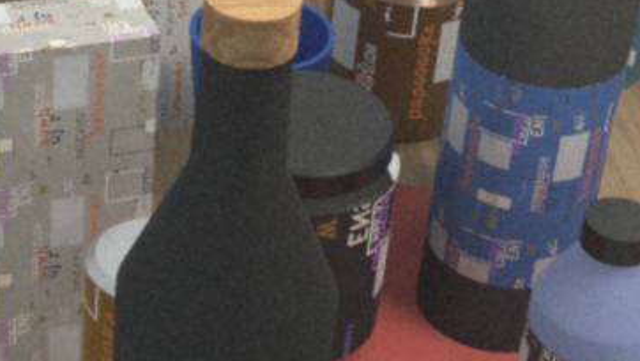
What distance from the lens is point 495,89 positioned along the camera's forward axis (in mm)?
882

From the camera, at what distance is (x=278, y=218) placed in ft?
2.14

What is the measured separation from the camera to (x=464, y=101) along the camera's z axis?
0.90m

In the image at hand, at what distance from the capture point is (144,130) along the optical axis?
2.775ft

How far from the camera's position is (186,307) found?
65.4 centimetres

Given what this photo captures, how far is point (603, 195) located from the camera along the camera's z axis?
1074 mm
